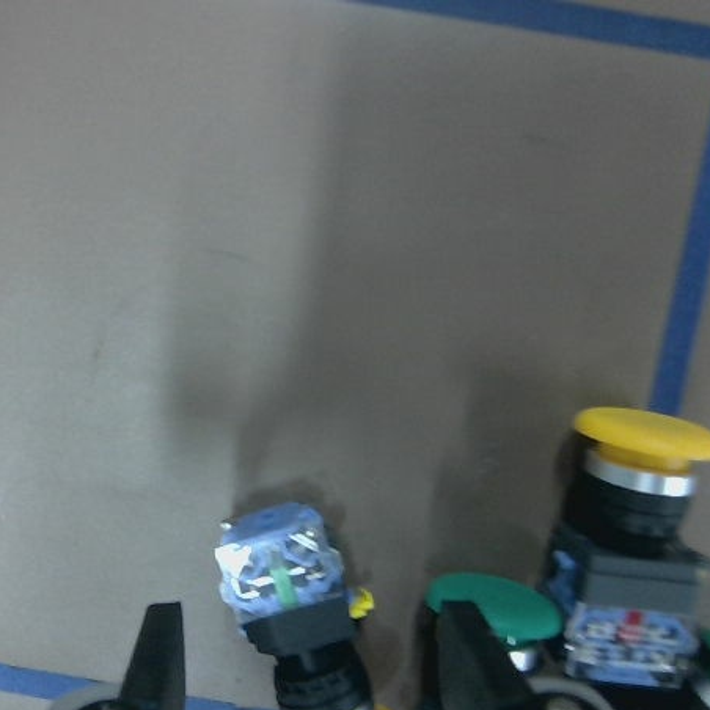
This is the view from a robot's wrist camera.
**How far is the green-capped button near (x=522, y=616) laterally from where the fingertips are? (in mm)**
It's 65 millimetres to the right.

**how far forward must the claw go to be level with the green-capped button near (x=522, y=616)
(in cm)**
Roughly 4.8 centimetres.

